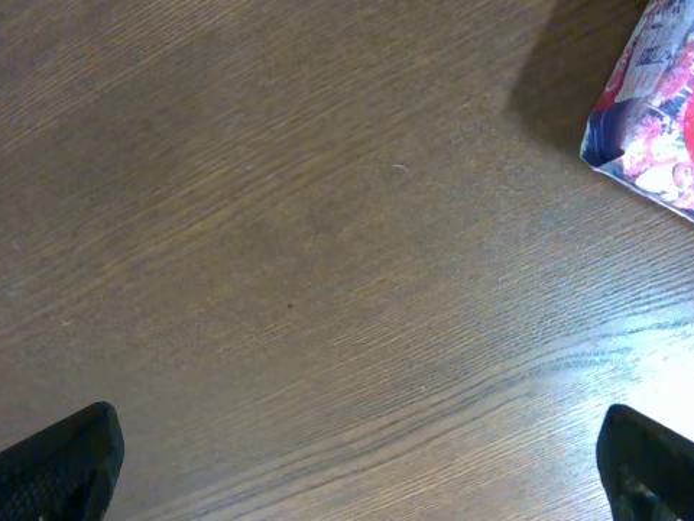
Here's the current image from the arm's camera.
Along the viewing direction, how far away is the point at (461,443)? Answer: About 0.282 metres
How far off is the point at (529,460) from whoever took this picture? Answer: About 0.281 metres
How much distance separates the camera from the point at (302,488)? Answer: About 0.293 metres
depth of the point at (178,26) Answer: About 0.265 metres
